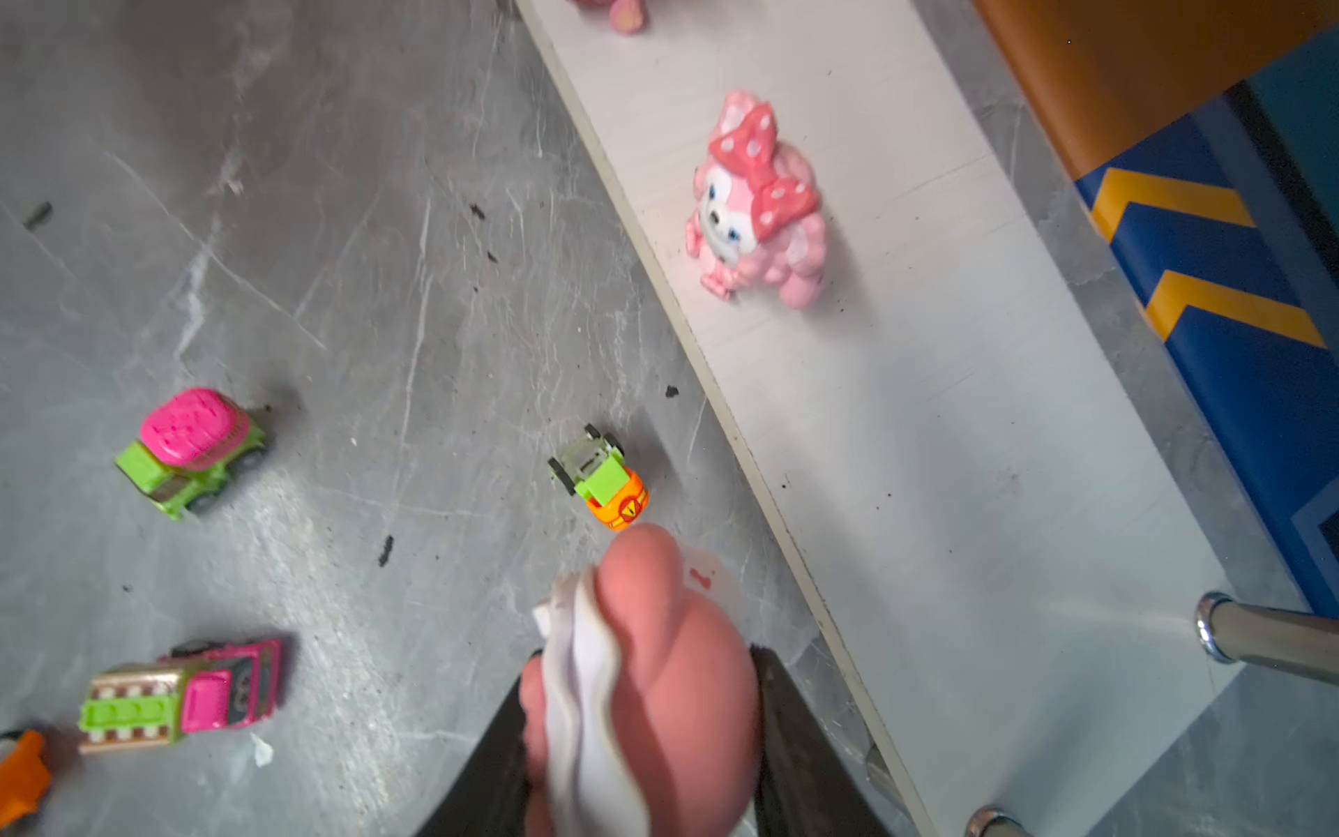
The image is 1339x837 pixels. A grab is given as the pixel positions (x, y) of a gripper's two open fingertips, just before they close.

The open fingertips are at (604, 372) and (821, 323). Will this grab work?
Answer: No

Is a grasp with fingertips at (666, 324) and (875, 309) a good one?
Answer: No

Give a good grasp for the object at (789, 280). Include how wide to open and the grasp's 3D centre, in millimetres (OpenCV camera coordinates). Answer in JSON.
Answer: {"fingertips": [[646, 241], [847, 211]], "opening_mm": 81, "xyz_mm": [36, -61, 171]}

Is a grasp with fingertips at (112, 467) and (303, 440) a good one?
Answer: Yes

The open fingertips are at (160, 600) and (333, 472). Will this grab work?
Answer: No

